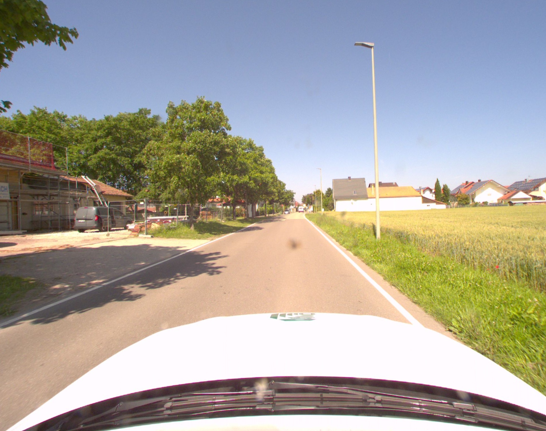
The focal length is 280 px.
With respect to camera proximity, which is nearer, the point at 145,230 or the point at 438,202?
the point at 145,230

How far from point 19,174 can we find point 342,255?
72.2 ft

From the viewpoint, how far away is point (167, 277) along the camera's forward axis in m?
6.62

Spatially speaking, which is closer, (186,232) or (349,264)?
(349,264)

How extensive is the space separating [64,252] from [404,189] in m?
79.8

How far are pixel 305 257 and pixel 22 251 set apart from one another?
9.86 metres

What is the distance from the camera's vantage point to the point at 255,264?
7.74 meters

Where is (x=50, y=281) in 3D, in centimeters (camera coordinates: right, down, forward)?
(-481, 142, 638)

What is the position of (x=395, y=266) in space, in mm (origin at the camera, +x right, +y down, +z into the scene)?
(2670, 1098, 5882)

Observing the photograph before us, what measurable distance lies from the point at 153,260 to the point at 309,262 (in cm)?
503

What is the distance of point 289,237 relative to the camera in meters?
14.5

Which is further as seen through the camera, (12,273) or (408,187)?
(408,187)

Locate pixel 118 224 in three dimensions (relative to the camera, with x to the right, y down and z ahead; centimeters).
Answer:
(-1169, 67, 2197)

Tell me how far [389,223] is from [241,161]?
17.4 meters

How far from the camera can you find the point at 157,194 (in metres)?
41.3

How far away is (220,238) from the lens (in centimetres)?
1540

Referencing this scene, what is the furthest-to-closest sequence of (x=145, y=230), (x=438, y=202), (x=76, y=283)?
(x=438, y=202), (x=145, y=230), (x=76, y=283)

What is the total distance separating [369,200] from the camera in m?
75.9

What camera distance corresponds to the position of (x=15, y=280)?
633 cm

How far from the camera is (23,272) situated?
712 cm

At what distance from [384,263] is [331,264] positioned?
1367 millimetres

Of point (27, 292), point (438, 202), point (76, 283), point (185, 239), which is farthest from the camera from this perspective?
point (438, 202)

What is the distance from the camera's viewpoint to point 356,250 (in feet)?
29.0
